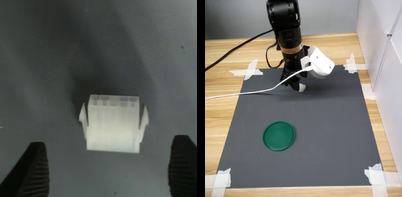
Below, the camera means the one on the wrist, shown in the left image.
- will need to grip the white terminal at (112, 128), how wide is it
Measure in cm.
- roughly 3 centimetres
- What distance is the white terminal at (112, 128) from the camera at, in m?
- roughly 0.13 metres
